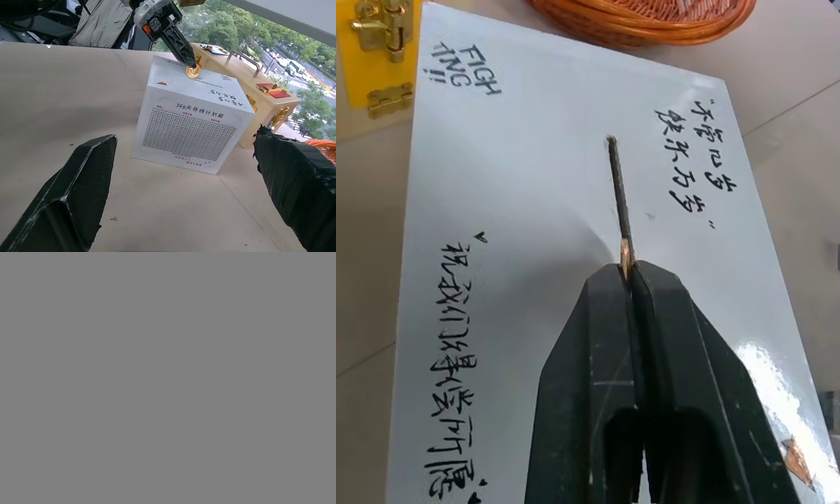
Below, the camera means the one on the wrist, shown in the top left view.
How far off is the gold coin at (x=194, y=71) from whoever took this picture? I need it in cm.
about 34.6 cm

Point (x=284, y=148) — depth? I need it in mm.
about 78 mm

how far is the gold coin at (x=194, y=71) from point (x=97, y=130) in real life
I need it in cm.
about 20.4 cm

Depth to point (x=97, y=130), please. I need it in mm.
about 385 mm

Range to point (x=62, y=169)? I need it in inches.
about 2.6 in

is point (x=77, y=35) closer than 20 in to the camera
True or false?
false

